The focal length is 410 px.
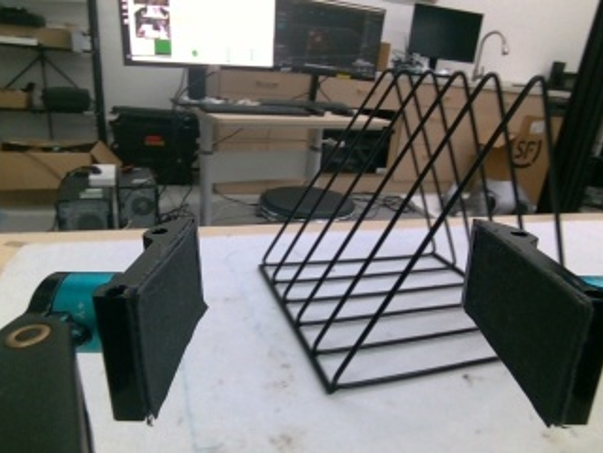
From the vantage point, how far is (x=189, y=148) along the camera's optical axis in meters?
2.670

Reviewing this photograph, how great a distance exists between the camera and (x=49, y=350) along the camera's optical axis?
0.188 feet

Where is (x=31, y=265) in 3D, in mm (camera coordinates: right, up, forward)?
(-228, -33, 337)

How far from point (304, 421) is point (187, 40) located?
64.64 inches

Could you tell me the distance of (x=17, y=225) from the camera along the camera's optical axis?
1948 millimetres

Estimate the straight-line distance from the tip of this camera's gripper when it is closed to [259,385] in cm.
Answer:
14.8

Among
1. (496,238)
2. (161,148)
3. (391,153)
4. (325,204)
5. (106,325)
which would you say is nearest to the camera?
(106,325)

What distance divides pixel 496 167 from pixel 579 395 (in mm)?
3218

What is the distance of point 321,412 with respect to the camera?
217 millimetres

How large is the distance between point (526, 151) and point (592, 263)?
279.4 cm

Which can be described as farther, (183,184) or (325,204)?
(183,184)

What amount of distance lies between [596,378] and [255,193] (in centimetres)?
269.4

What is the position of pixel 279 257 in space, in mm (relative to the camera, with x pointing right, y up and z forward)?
(-21, -30, 393)

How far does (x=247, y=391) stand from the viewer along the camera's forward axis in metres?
0.225

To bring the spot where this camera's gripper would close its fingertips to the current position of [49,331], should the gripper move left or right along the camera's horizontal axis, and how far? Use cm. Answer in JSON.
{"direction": "left", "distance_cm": 4.7}

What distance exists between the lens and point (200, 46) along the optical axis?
5.225 feet

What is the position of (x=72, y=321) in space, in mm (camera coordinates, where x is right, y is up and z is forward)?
(-42, -17, 73)

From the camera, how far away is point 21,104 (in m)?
2.479

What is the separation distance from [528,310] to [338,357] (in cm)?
19.0

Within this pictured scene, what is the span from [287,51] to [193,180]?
123.8 centimetres

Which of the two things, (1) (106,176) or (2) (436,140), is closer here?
(1) (106,176)

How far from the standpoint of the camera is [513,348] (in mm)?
86

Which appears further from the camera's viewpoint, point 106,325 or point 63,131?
point 63,131

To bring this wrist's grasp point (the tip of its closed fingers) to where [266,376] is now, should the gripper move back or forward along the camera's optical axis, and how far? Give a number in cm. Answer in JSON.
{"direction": "forward", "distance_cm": 12.6}

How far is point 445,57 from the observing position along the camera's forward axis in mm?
3235

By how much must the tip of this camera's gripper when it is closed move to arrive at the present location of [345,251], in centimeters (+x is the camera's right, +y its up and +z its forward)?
(3.7, -2.0, 30.4)

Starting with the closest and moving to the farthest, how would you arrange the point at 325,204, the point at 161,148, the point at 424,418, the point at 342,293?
the point at 424,418
the point at 342,293
the point at 325,204
the point at 161,148
